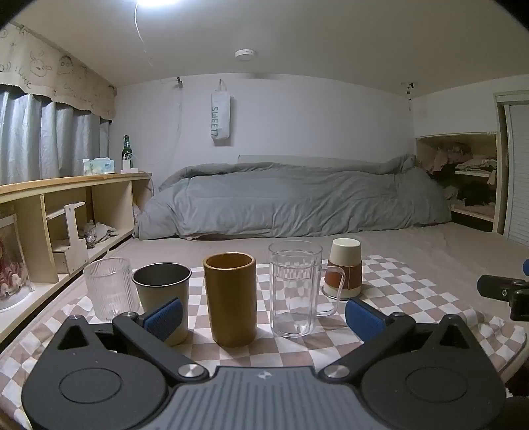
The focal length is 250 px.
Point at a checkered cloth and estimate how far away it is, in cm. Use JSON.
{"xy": [392, 287], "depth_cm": 47.8}
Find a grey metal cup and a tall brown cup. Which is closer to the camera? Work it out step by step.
Grey metal cup: pixel (166, 275), depth ~ 34.7 cm
Tall brown cup: pixel (230, 272), depth ~ 29.7 cm
Depths: 29.7 < 34.7
Answer: tall brown cup
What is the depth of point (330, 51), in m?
1.00
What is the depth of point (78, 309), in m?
0.41
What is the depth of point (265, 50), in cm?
104.2
